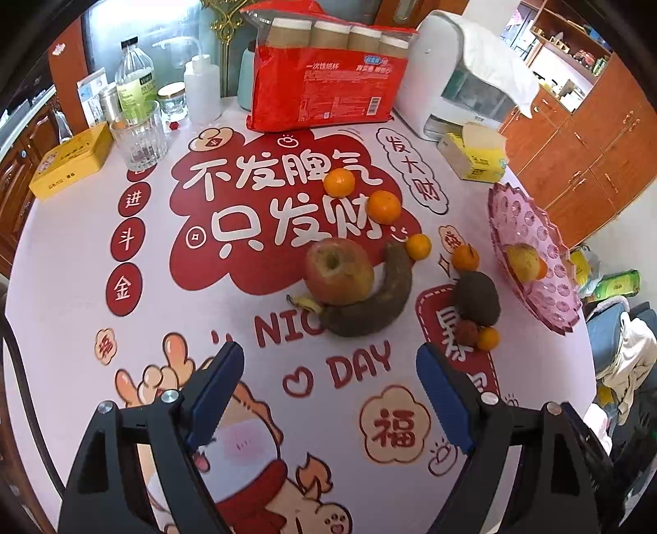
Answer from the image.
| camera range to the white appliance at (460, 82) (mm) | 309 |
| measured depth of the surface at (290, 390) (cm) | 22.0 |
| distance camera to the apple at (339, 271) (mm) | 217 |
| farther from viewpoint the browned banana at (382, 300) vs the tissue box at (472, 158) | tissue box |
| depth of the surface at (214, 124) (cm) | 35.1 |
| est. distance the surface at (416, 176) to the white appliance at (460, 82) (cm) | 22.3 |
